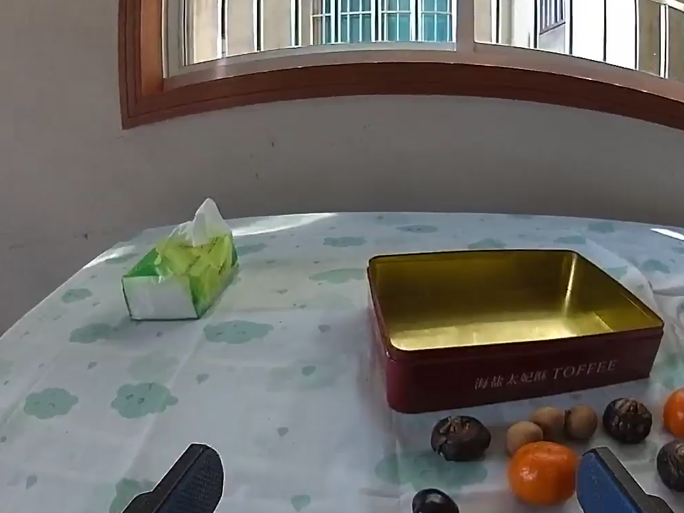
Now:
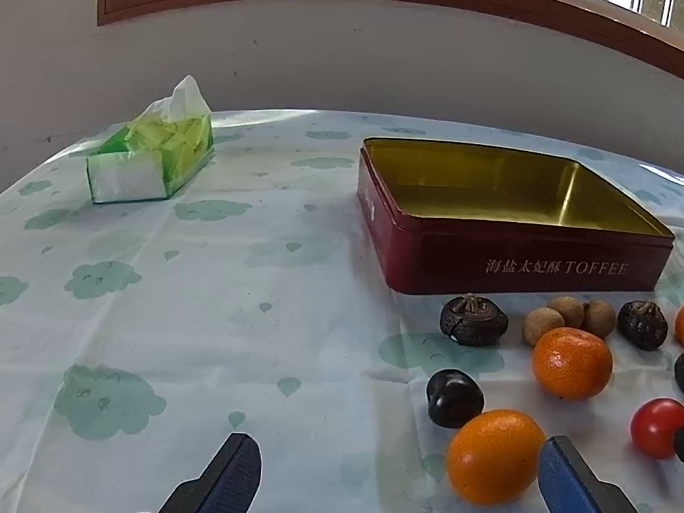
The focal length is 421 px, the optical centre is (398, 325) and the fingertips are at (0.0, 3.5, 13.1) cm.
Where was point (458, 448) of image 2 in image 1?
out of view
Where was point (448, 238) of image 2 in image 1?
[437, 365]
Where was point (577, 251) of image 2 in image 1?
[562, 357]
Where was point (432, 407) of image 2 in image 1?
out of view
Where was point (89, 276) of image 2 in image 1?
[131, 396]
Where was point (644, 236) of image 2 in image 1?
[631, 331]
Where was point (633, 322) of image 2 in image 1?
[615, 422]
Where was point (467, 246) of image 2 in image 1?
[456, 368]
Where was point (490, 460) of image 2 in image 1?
out of view
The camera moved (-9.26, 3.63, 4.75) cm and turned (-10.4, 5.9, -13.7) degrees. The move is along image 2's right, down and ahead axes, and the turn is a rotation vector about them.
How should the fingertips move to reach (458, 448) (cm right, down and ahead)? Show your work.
Match in image 1: out of view, so can't triangulate
Depth by eye ≈ 14.8 cm
Right of the camera ≈ 2.2 cm
Down from the camera ≈ 4.5 cm
Offset = (right, down, depth) - fingertips = (2.2, 4.5, 14.8) - (0.0, 3.5, 13.1) = (2.2, 1.0, 1.7) cm
Is that point where the fingertips would close? maybe
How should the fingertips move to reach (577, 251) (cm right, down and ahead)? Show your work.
Match in image 1: (562, 357)
Lens distortion: too large to triangulate
Depth by eye ≈ 26.5 cm
Right of the camera ≈ 12.2 cm
Down from the camera ≈ -5.1 cm
Offset = (right, down, depth) - fingertips = (12.2, -5.1, 26.5) - (0.0, 3.5, 13.1) = (12.2, -8.6, 13.4) cm
Is that point where the fingertips would close? no
